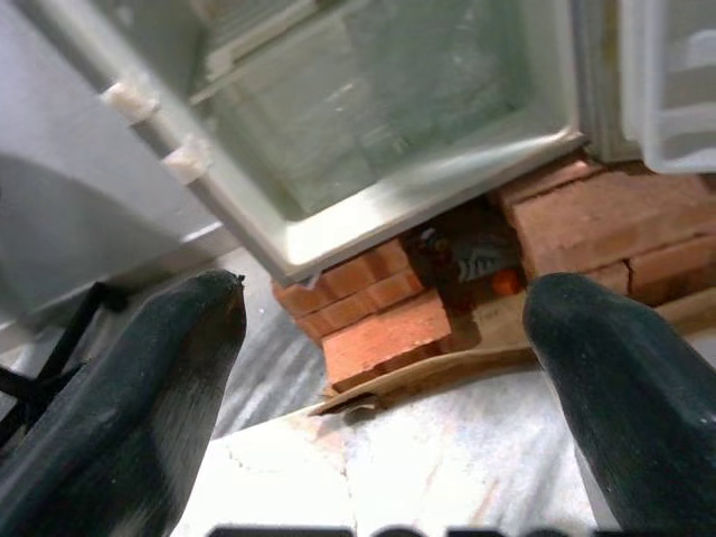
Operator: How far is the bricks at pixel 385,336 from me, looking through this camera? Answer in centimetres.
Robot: The depth is 73.1 centimetres.
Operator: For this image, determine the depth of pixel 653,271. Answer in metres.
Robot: Roughly 0.570 metres from the viewpoint.
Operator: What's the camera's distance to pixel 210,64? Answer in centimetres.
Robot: 51.8 centimetres from the camera.
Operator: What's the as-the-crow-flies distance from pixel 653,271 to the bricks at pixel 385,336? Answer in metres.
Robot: They're about 0.383 metres apart.
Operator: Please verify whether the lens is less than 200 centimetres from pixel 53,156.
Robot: yes
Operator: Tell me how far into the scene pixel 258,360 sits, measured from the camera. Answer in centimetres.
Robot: Maybe 91.0 centimetres.
